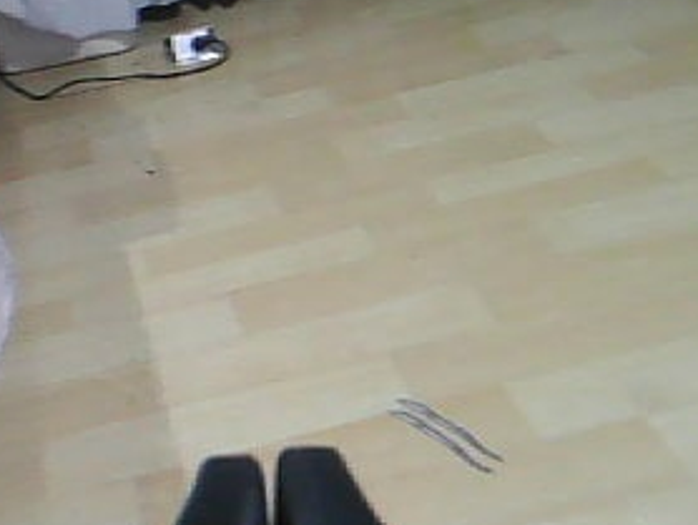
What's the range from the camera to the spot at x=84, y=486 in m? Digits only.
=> 1.57
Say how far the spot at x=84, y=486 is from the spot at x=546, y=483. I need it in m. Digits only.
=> 0.57
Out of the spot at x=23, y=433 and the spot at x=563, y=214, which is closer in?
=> spot at x=23, y=433
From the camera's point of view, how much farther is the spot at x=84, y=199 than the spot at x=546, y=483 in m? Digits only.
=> 0.76
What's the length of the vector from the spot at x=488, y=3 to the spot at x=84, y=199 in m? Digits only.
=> 1.10
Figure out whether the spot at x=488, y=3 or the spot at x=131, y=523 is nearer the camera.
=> spot at x=131, y=523
